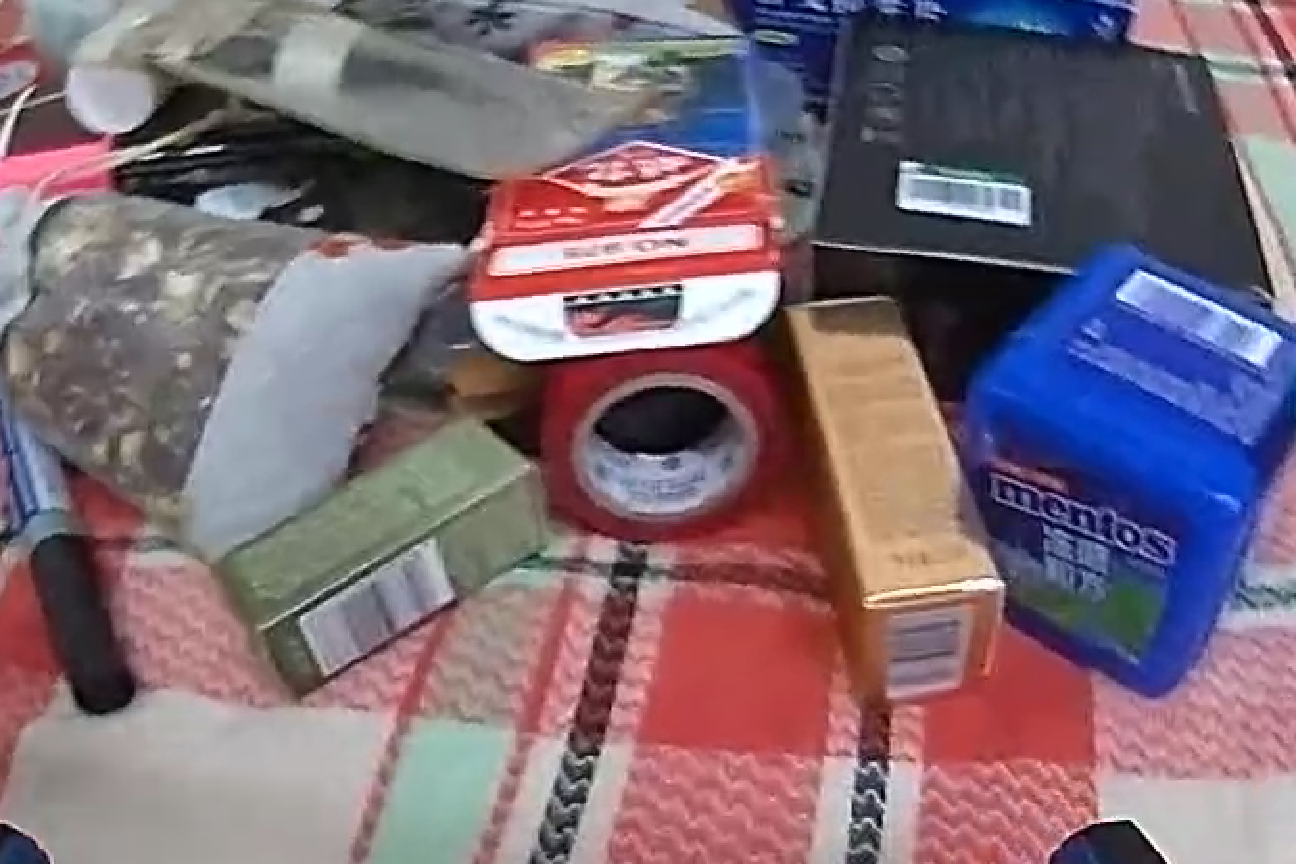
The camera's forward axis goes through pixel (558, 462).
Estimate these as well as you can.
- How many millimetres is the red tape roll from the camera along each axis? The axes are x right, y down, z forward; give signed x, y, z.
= 19, -9, 234
